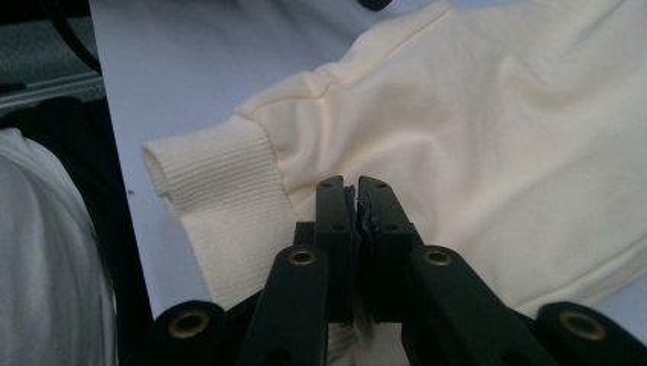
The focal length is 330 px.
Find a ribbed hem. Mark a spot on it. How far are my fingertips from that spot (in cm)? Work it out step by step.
Where the fingertips would meet: pixel (349, 202), depth ~ 11.2 cm
Ribbed hem: pixel (212, 165), depth ~ 10.7 cm
Forward = object depth - fingertip depth = 10.7 - 11.2 = -0.5 cm
Right of the fingertips ~ -4.4 cm
Down from the fingertips ~ -1.2 cm
Straight-line distance = sqrt(forward**2 + right**2 + down**2) = sqrt((-0.5)**2 + (-4.4)**2 + (-1.2)**2) = 4.6 cm
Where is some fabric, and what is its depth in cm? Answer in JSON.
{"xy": [476, 104], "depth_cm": 16.6}
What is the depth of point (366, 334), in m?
0.090
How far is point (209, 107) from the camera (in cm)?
18.2
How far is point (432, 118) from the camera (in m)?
0.157
